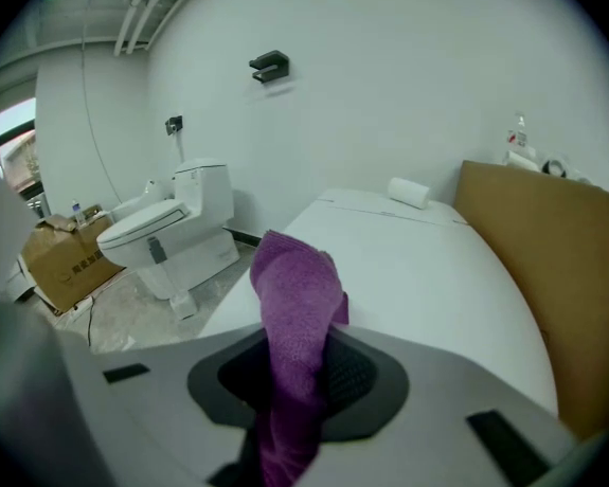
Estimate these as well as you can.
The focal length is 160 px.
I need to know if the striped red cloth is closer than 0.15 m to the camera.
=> can't see any striped red cloth
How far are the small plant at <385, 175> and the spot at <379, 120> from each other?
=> can't see any small plant
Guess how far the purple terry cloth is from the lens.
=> 0.085 m
